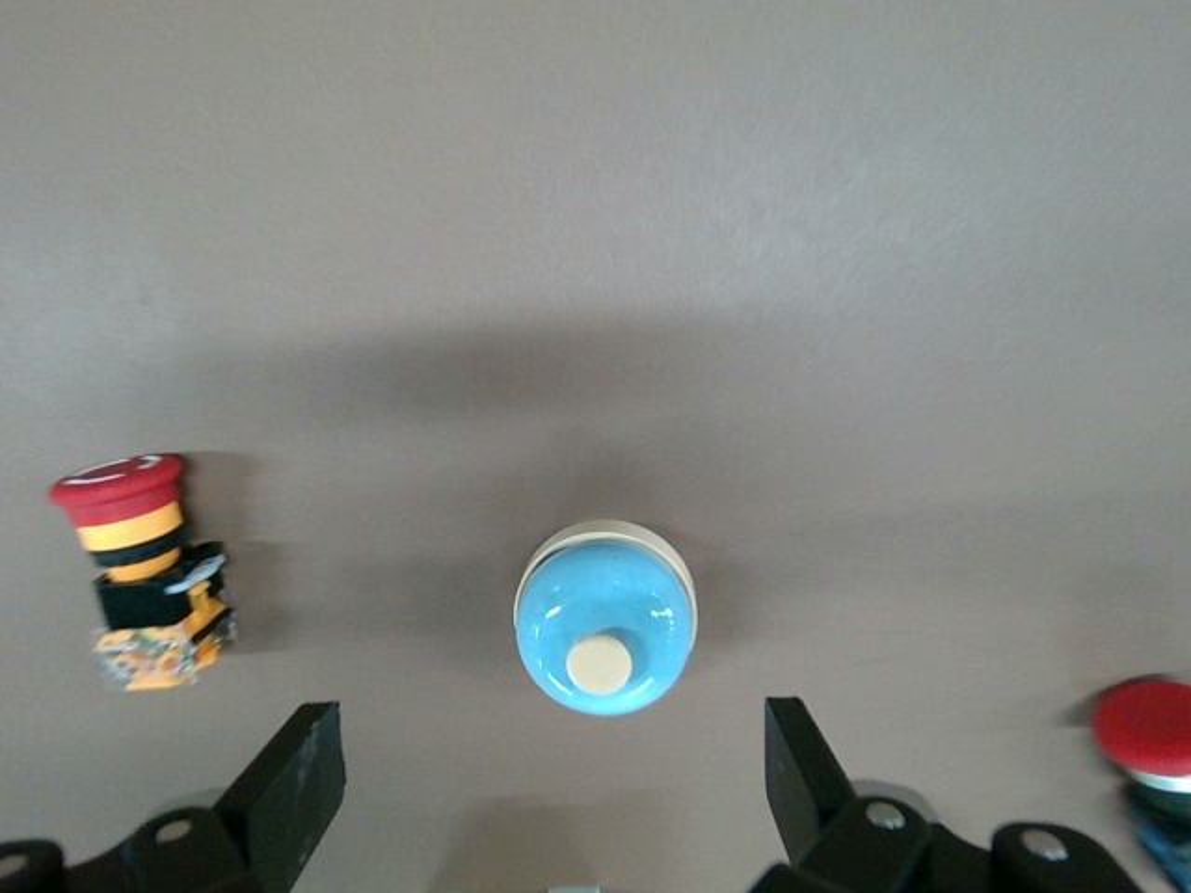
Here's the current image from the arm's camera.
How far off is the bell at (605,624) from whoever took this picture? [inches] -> Somewhere near 8.7 inches.
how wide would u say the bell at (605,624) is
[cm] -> I'd put it at 5.9 centimetres.
